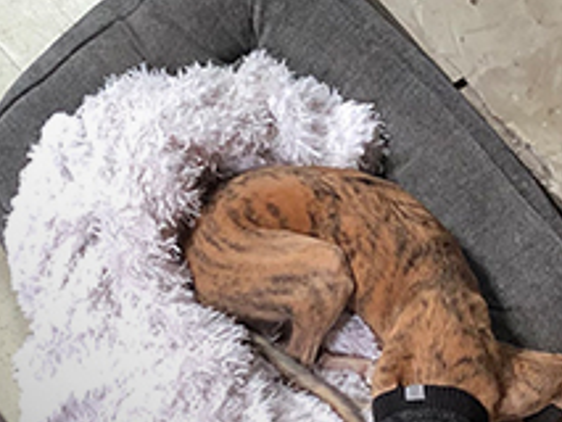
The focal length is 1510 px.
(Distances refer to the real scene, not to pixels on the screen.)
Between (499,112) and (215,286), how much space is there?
64 centimetres

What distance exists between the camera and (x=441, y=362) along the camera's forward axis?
2.50 meters

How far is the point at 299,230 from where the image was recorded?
2615mm

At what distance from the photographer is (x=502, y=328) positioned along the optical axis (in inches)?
107

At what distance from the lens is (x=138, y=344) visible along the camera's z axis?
2733 mm

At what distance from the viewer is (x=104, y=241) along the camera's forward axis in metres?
2.74

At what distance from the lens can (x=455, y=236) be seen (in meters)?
2.76

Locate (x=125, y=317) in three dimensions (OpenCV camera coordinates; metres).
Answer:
(-0.28, 0.19, 2.74)

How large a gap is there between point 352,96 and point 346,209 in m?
0.34

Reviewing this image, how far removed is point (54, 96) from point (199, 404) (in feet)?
2.16

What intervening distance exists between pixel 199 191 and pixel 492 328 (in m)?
0.59

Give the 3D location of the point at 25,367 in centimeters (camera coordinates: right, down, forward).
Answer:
(-49, 30, 289)

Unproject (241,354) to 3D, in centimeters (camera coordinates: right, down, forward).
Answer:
(-7, 26, 270)

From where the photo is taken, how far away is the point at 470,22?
2884 mm

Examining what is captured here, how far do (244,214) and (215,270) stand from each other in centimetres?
11

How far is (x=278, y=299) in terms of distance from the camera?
8.57ft

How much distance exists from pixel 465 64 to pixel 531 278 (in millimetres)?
442

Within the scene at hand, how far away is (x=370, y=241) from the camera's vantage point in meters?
2.57
